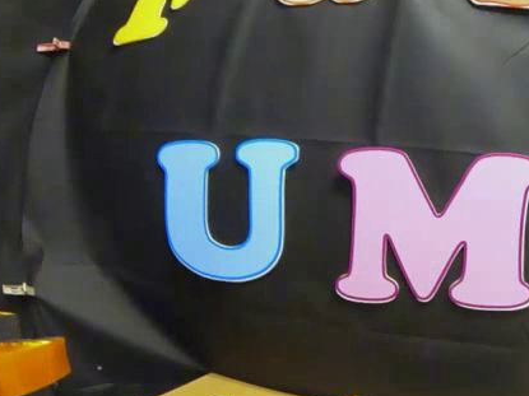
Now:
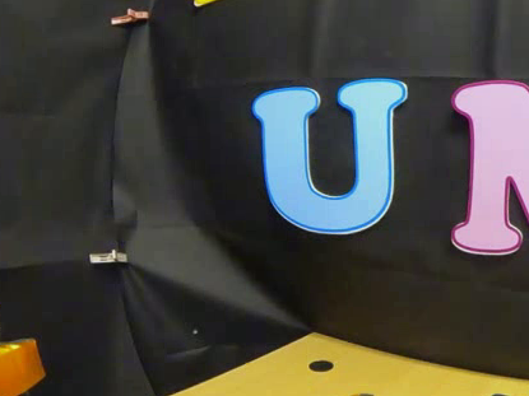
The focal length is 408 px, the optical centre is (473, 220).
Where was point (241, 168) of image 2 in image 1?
[144, 214]
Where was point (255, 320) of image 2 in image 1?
[155, 359]
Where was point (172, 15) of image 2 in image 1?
[91, 50]
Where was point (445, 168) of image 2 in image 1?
[330, 224]
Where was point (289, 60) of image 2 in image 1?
[195, 113]
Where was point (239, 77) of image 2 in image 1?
[146, 124]
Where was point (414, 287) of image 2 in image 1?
[302, 331]
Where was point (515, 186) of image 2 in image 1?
[391, 242]
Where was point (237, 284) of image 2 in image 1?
[138, 325]
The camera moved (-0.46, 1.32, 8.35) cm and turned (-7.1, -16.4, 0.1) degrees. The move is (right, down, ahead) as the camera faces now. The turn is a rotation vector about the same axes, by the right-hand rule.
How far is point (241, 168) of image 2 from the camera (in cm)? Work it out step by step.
In image 1: (144, 214)
Lens distortion: too large to triangulate
Estimated depth ≈ 74.8 cm
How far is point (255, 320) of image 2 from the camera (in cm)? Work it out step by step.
In image 1: (155, 359)
Lens distortion: too large to triangulate
Estimated depth ≈ 86.1 cm
